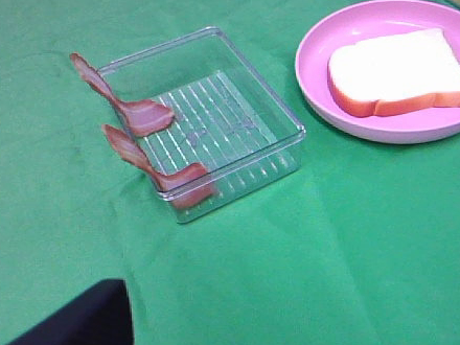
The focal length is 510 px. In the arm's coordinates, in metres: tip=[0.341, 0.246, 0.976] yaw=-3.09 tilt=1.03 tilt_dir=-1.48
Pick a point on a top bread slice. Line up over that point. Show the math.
Top bread slice: pixel (393, 74)
Where the gripper would land: below the image
Gap right in the image: about 0.084 m
Gap up in the image: about 0.340 m
Image right, in the arm's axes = (cos(yaw), sin(yaw)) = (cos(-3.09), sin(-3.09)) = (-0.999, -0.052)
Image up, in the arm's axes = (-sin(yaw), cos(yaw)) = (0.052, -0.999)
Move = gap right * image right + gap up * image up = 0.084 * (-0.999, -0.052) + 0.340 * (0.052, -0.999) = (-0.066, -0.344) m
New position = tip + move = (0.341, 0.246) + (-0.066, -0.344) = (0.275, -0.098) m
Length of the move = sqrt((-0.066)^2 + (-0.344)^2) = 0.350 m
Lined up before the move (within 0.02 m)? 0.350 >= 0.02, so no
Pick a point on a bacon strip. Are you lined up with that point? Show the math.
Bacon strip: pixel (147, 116)
Where the gripper would land: below the image
Gap right in the image: about -0.162 m
Gap up in the image: about 0.319 m
Image right, in the arm's axes = (cos(yaw), sin(yaw)) = (cos(-3.09), sin(-3.09)) = (-0.999, -0.052)
Image up, in the arm's axes = (-sin(yaw), cos(yaw)) = (0.052, -0.999)
Move = gap right * image right + gap up * image up = -0.162 * (-0.999, -0.052) + 0.319 * (0.052, -0.999) = (0.178, -0.310) m
New position = tip + move = (0.341, 0.246) + (0.178, -0.310) = (0.519, -0.064) m
Length of the move = sqrt(0.178^2 + (-0.310)^2) = 0.357 m
Lined up (within 0.02 m)? 0.357 >= 0.02, so no
